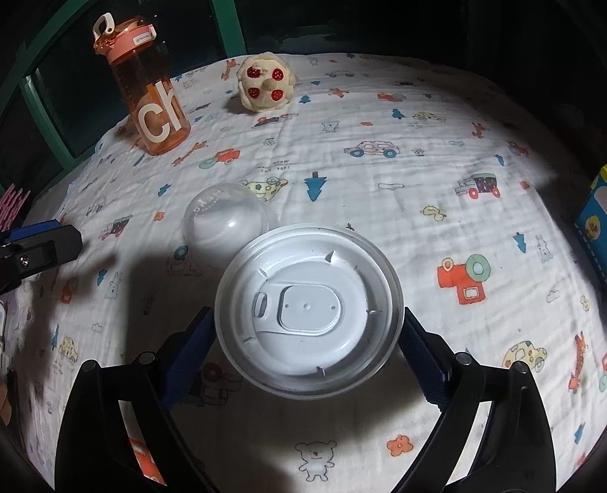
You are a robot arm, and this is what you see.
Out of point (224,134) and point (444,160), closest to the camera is point (444,160).
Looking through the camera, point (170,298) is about 0.14 m away.
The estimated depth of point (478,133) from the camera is 0.21 m.
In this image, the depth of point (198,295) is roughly 0.14 m.
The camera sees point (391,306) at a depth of 0.11 m.
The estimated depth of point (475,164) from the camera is 0.18 m.
